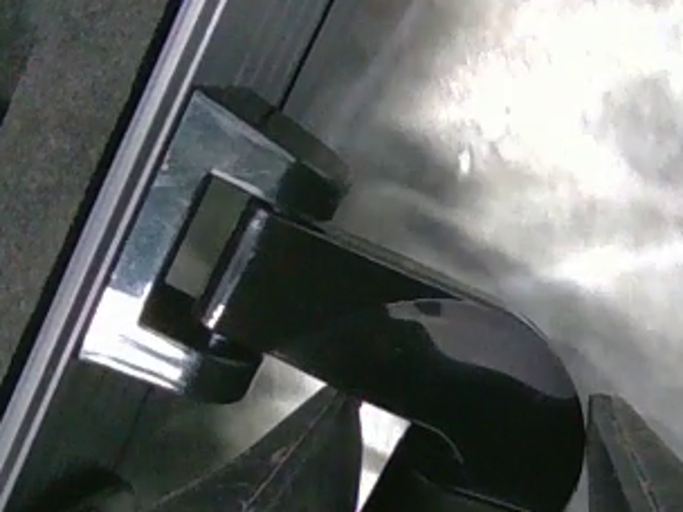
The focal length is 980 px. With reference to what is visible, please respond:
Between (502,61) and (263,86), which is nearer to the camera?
(263,86)

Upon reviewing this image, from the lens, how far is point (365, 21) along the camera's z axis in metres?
0.16

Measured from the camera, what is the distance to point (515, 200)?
0.508ft

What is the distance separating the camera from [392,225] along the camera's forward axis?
162mm

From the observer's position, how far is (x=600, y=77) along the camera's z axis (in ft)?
0.49

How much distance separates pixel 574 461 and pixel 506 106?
0.187 feet

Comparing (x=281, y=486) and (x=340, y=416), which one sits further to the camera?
(x=340, y=416)

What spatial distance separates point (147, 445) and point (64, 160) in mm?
64

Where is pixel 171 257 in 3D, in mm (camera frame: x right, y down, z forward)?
(-19, 0, 120)

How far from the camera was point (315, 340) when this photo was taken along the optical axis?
12.6 cm

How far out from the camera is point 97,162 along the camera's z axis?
11.5cm

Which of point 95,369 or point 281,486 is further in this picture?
point 95,369

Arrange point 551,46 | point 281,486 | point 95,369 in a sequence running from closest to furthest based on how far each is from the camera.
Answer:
point 281,486 → point 95,369 → point 551,46

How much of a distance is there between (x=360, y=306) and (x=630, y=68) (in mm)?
59

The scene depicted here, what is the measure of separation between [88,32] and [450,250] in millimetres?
69

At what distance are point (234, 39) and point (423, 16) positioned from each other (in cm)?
4.9

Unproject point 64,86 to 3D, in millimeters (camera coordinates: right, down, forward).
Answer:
(-30, -19, 114)

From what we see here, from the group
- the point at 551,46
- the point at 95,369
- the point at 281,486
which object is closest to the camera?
the point at 281,486

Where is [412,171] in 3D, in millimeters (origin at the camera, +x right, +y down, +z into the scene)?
(12, -14, 160)

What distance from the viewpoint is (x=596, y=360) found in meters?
0.15

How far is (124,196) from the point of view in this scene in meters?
0.12

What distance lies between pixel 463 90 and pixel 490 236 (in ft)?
0.08

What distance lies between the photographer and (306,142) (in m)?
0.12
